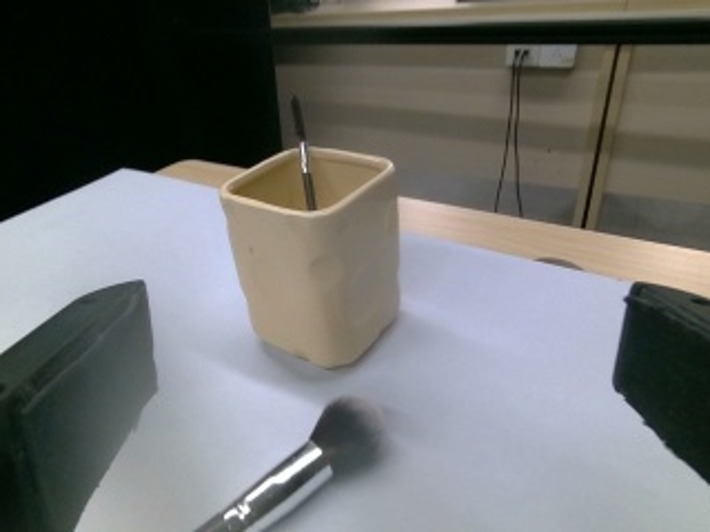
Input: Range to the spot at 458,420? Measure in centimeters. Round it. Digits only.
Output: 25
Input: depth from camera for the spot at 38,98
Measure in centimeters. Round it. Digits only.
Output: 120
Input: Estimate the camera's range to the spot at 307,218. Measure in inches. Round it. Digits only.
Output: 9
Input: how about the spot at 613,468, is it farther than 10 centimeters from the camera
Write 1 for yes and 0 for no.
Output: 1
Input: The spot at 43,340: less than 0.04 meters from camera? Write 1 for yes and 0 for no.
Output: 0
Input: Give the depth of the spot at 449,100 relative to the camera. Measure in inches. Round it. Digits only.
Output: 57
